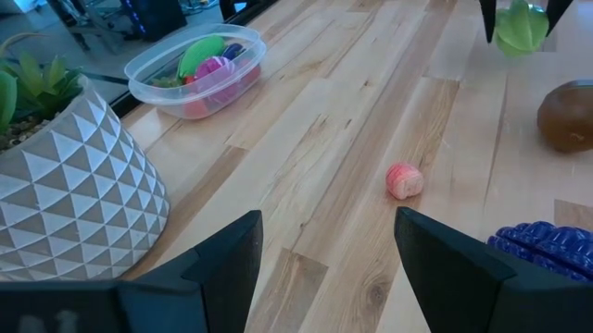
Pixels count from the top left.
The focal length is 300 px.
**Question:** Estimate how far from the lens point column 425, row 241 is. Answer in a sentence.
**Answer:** Point column 425, row 241 is at a depth of 3.3in.

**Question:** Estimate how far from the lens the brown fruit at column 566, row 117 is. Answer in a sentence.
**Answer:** The brown fruit at column 566, row 117 is at a depth of 8.9in.

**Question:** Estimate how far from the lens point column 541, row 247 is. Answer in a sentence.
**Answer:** Point column 541, row 247 is at a depth of 6.3in.

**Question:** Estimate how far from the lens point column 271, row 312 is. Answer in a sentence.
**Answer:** Point column 271, row 312 is at a depth of 8.0in.

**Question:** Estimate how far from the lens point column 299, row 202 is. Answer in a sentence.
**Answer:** Point column 299, row 202 is at a depth of 10.3in.

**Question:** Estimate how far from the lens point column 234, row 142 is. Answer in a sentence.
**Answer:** Point column 234, row 142 is at a depth of 13.2in.

